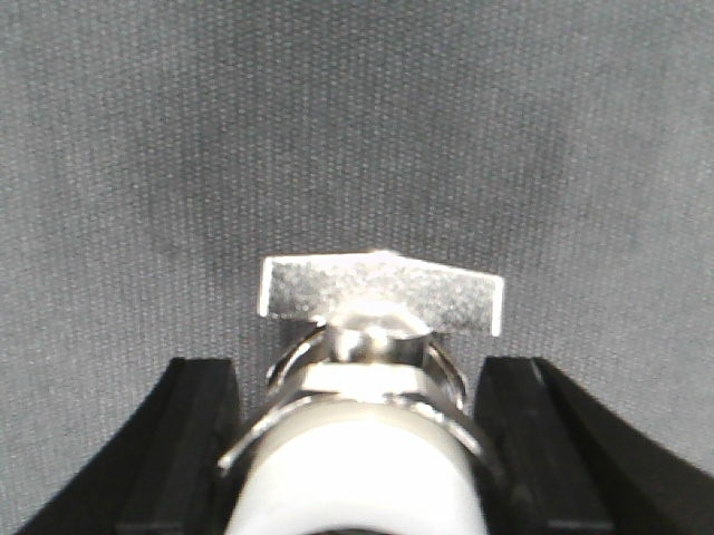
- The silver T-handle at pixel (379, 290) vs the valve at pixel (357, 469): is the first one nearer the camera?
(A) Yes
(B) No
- (B)
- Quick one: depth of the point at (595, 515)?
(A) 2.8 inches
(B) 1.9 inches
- (A)
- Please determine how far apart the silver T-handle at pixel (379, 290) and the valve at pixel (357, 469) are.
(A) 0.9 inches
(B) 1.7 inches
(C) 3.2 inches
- (B)
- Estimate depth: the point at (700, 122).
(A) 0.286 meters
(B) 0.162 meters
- (B)
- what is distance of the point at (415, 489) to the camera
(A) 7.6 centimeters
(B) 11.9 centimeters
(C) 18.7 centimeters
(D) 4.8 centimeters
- (A)
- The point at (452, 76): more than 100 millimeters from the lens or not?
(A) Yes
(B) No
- (A)
